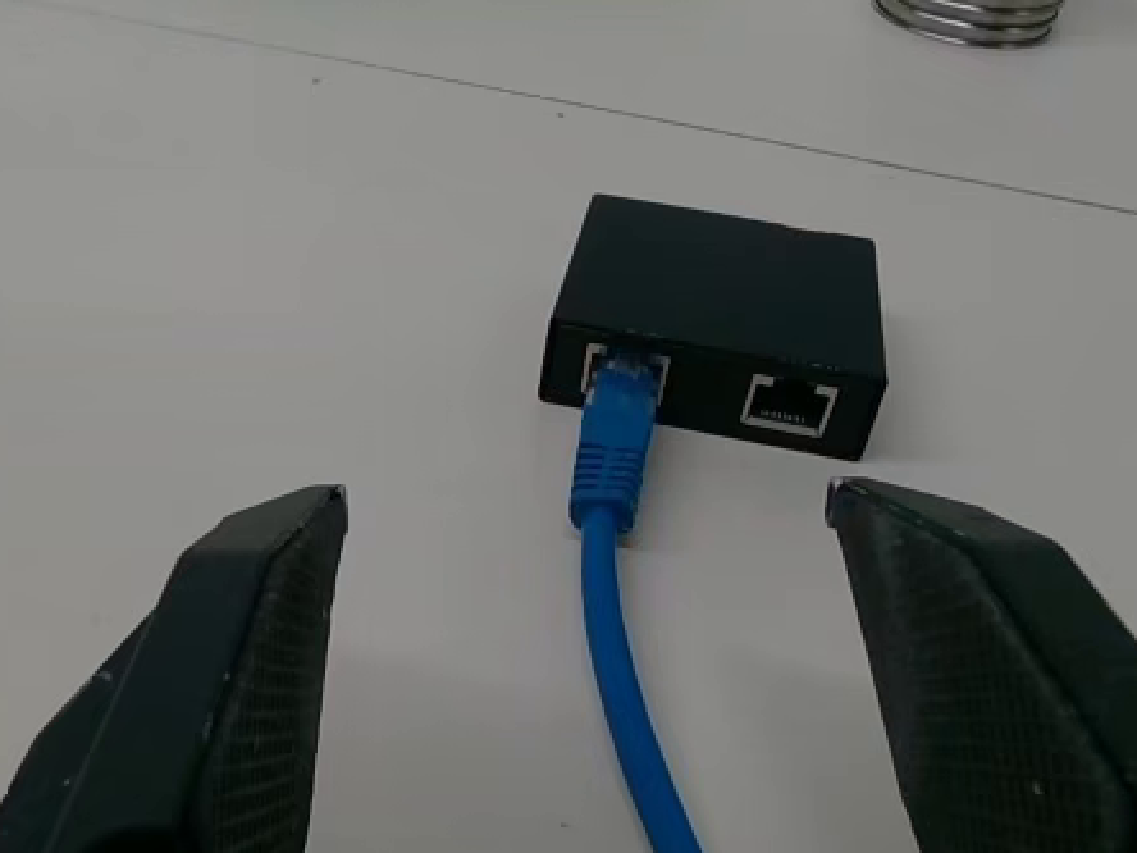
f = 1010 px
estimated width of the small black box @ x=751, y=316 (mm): 55
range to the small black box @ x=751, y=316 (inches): 7
